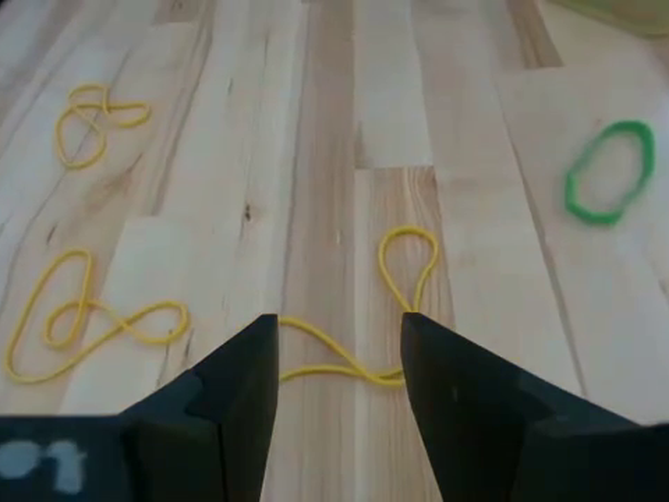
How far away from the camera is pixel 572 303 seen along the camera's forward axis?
20.2cm

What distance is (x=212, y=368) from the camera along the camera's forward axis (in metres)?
0.074

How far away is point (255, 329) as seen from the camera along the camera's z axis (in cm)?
9.3

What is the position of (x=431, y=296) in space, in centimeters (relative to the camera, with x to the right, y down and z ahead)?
(4.4, 2.1, 20.9)

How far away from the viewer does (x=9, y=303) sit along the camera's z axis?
226 mm

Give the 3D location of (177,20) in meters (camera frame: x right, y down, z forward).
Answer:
(-0.135, -0.198, 0.379)

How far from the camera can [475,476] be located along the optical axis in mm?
73

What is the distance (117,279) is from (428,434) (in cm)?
19.3

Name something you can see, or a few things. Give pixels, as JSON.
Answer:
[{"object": "thin yellow band", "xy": [335, 366]}]

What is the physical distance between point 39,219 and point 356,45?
0.799 feet

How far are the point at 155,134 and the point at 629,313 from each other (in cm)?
28.2

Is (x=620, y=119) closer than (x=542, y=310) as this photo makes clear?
No

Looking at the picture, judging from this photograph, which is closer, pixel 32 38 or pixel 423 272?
pixel 423 272

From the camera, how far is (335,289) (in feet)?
0.707

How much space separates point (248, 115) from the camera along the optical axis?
297mm

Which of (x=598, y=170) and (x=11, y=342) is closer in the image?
(x=11, y=342)

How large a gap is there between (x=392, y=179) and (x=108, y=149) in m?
0.188

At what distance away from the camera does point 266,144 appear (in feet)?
0.915
